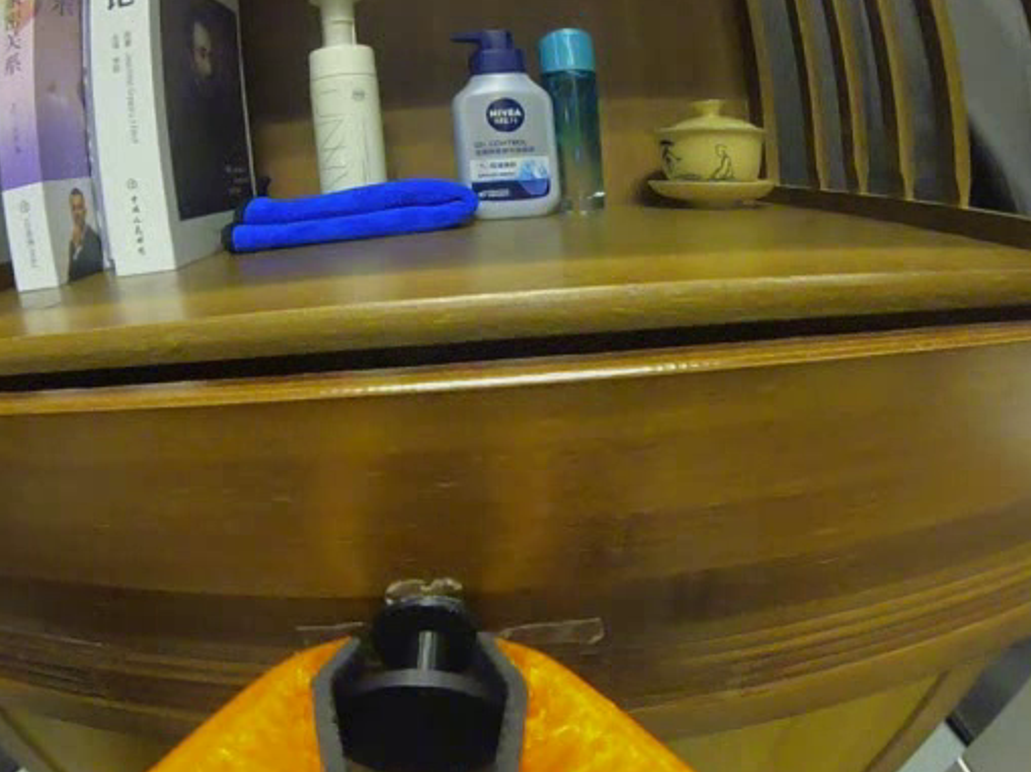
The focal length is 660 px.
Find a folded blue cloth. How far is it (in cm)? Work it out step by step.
Location: (353, 215)
Edge pixels: (229, 227), (477, 198)
Span in the image = √((477 - 229)² + (227 - 198)²) = 250 px
Physical span ≈ 13.9 cm
Depth = focal length × physical span / span in the image = 660 × 13.9 / 250 = 36.7 cm
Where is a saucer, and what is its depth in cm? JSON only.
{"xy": [714, 195], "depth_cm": 39.1}
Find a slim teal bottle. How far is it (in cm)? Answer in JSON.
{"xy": [570, 114], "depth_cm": 38.9}
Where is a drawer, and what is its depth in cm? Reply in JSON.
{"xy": [458, 499], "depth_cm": 15.5}
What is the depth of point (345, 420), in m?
0.149
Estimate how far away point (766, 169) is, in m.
0.446
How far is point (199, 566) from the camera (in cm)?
16.5
